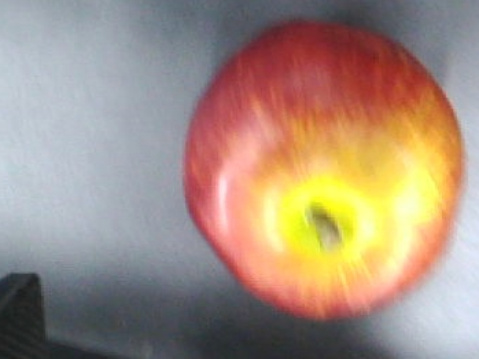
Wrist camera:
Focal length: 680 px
Question: How wide do my fingers need to spread to hold the dark red apple? Answer in cm. A rough figure will do.
Answer: 6 cm

Question: How far does the camera sit from the dark red apple? Answer in cm. A rough figure will do.
Answer: 15 cm

